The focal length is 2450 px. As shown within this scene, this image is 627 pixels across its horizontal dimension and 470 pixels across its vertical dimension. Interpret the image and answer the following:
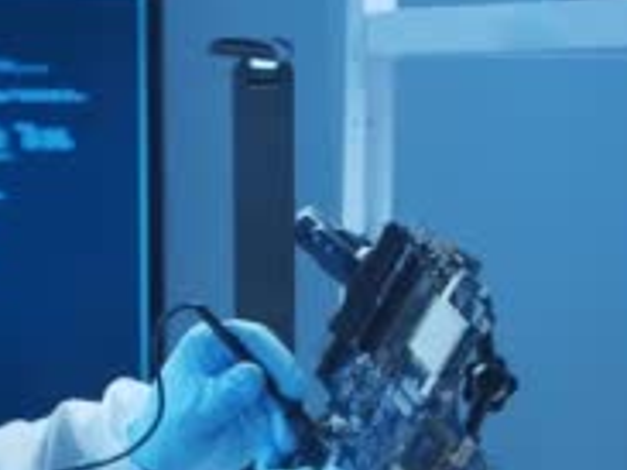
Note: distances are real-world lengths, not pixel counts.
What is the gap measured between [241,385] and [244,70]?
26 cm

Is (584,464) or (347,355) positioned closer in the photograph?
(347,355)

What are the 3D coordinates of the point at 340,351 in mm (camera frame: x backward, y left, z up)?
(-1738, -19, -82)

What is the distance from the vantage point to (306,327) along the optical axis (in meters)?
3.44

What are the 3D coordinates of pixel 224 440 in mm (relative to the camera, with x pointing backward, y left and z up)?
(-2024, 73, -170)

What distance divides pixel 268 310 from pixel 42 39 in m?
1.30

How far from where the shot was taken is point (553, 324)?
12.2ft

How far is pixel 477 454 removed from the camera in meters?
1.49

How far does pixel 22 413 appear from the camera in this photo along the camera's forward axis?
325 centimetres

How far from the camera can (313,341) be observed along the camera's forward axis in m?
3.44

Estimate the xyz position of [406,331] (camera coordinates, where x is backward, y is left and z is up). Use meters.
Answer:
(-1.62, -0.06, -0.06)

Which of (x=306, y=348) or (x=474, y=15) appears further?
(x=306, y=348)

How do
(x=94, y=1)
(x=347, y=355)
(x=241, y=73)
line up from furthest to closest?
(x=94, y=1) → (x=241, y=73) → (x=347, y=355)

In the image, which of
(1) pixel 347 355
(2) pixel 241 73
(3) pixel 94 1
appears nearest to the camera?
(1) pixel 347 355

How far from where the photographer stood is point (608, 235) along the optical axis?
3727 mm

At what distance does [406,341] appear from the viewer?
5.28 feet

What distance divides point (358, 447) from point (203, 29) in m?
1.90

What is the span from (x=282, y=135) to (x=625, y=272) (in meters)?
1.78

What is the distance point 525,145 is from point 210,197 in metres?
0.50

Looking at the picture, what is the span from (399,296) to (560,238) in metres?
2.08

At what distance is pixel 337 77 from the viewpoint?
356 centimetres

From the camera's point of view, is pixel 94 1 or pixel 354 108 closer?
pixel 354 108

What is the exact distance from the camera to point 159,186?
129 inches
